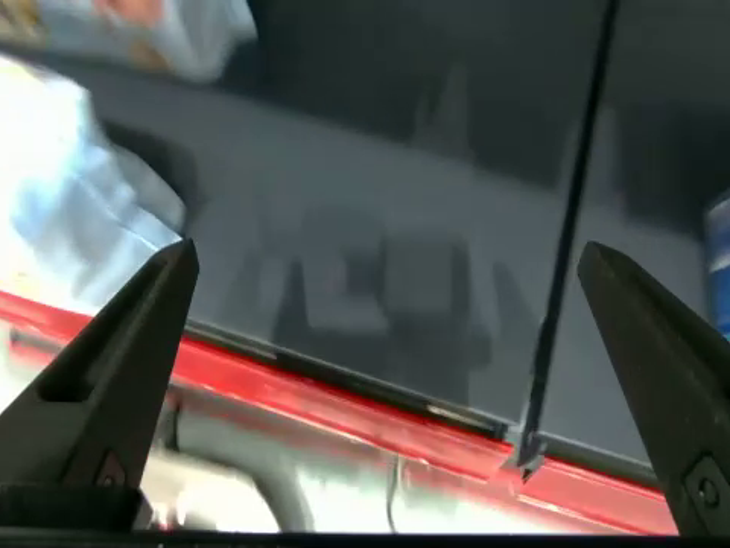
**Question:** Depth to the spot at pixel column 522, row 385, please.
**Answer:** 9.8 inches

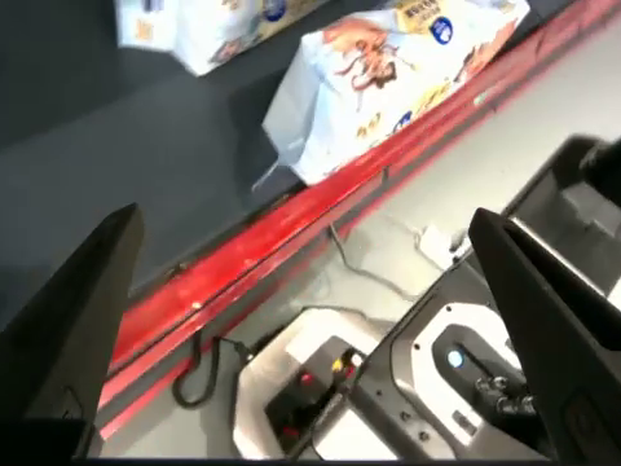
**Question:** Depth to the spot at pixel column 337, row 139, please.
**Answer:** 11.5 inches

